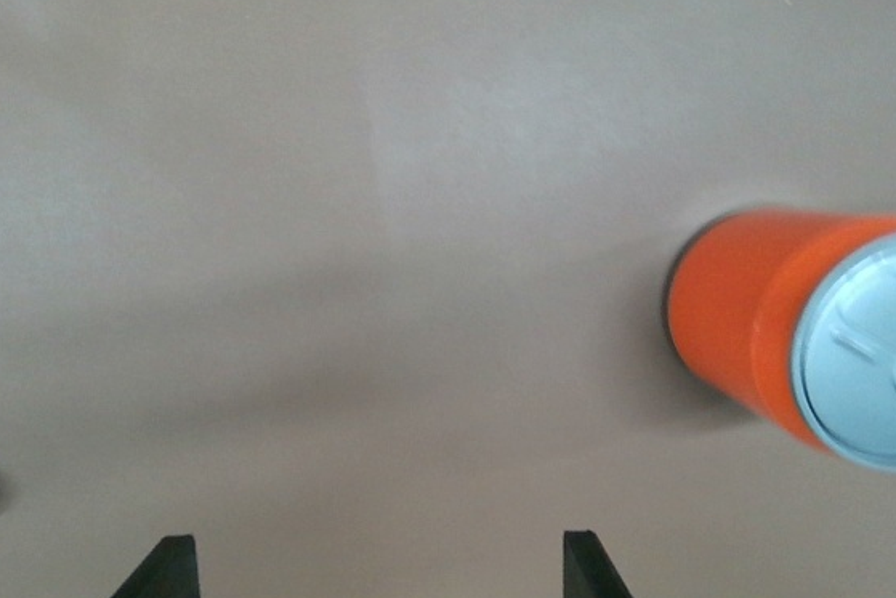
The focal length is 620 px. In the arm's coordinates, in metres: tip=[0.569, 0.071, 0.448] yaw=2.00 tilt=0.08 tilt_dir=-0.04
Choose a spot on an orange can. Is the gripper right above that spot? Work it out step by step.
Orange can: pixel (800, 308)
Going straight down, the gripper lands at: (423, 289)
Error right in the picture ≈ 0.258 m
Error up in the picture ≈ 0.013 m, ignoring height (the point only appears below the landing spot because of the viewpoint)
Picture right, in the arm's axes = (cos(yaw), sin(yaw)) = (cos(2.00), sin(2.00)) = (-0.416, 0.909)
Picture up, in the arm's axes = (-sin(yaw), cos(yaw)) = (-0.909, -0.416)
Move = error right · picture right + error up · picture up = 0.258 · (-0.416, 0.909) + 0.013 · (-0.909, -0.416) = (-0.119, 0.229) m
New position = tip + move = (0.569, 0.071) + (-0.119, 0.229) = (0.450, 0.300) m
Distance to move = √((-0.119)² + 0.229²) = 0.258 m
Lined up (within 0.02 m)? 0.258 ≥ 0.02, so no
